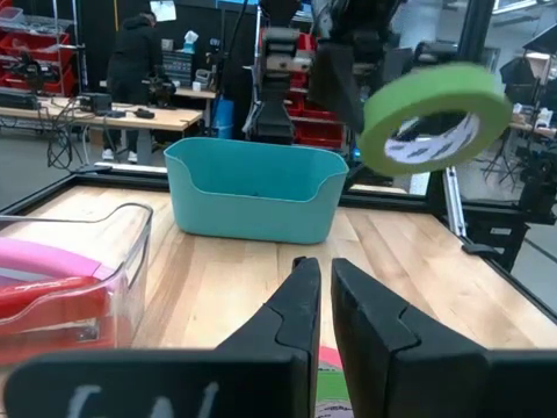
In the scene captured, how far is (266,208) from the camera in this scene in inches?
21.26

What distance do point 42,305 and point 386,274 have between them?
1.333 ft

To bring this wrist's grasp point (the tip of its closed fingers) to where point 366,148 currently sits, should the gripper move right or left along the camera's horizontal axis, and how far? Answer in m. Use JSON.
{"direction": "right", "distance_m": 0.057}

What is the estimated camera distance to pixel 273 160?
689 mm

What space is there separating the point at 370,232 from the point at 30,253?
1.639 ft

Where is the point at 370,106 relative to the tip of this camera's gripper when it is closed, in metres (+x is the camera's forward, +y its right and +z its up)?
(0.182, 0.058, 0.100)

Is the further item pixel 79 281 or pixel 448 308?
pixel 448 308

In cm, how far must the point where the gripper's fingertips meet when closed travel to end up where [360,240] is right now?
52.8

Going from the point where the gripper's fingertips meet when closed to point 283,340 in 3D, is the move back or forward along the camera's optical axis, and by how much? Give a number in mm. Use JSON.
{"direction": "back", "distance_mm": 48}

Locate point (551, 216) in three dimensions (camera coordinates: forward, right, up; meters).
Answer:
(0.801, 0.606, -0.017)

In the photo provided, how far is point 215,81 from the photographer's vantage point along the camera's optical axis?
173.71 inches

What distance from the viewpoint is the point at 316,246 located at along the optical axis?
579 mm

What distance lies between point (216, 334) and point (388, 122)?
253mm

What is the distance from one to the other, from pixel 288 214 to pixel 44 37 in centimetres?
478.8

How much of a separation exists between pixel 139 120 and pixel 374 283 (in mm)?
2096

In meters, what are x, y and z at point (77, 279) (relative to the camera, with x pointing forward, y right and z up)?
(0.321, -0.169, -0.059)

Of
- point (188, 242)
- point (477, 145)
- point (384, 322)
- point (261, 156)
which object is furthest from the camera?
point (261, 156)

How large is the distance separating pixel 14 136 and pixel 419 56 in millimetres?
4824

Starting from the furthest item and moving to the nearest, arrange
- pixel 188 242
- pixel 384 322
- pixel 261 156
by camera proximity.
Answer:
pixel 261 156, pixel 188 242, pixel 384 322

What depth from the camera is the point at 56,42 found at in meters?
4.154

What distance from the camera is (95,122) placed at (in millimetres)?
1932

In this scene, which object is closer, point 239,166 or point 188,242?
point 188,242

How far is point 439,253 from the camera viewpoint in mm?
604

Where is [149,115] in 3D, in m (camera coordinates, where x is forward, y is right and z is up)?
(2.080, -0.704, 0.510)

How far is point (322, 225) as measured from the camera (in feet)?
1.839

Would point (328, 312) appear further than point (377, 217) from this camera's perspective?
No

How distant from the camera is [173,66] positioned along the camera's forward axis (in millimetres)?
4398
